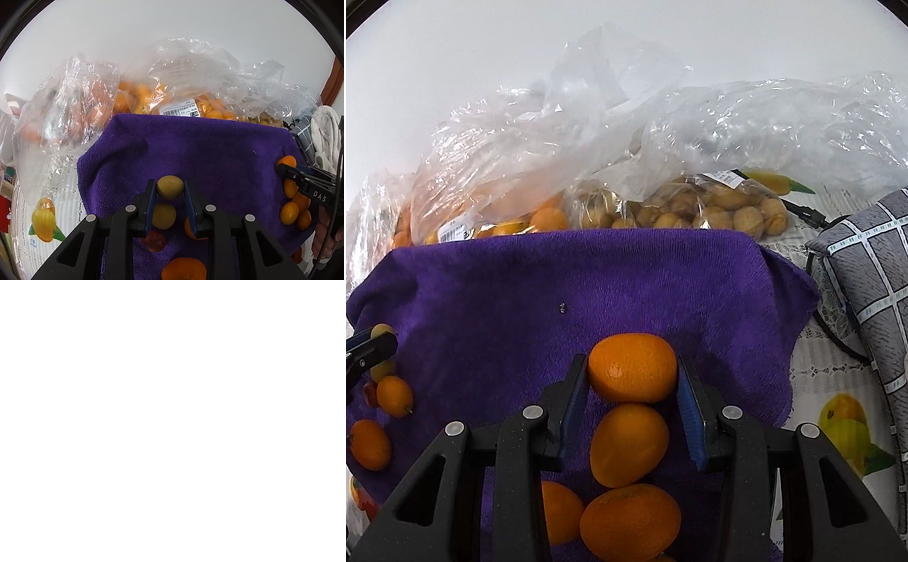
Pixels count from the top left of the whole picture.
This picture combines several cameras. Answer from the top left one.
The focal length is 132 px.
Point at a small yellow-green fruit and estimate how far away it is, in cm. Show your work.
Location: (170, 187)
Edges: (170, 175), (170, 200)
Size in the image = 200 - 175 = 25 px
Real size ~ 2.3 cm
Depth = focal length * real size / size in the image = 132 * 2.3 / 25 = 12.1 cm
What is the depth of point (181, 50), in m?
0.157
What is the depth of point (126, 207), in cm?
7.6
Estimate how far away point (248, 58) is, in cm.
16.6
